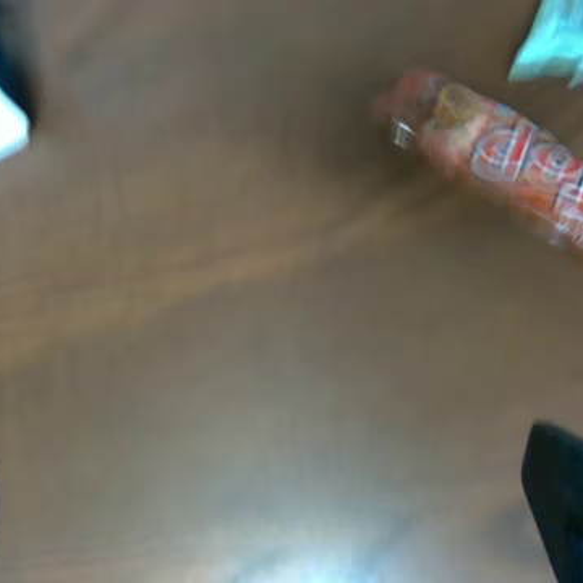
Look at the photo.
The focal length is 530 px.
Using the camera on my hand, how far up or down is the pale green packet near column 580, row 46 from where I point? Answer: Up: 75 mm.
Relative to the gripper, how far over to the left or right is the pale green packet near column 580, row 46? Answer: Right: 211 mm.
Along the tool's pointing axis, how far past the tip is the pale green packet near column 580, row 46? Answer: Approximately 292 mm.
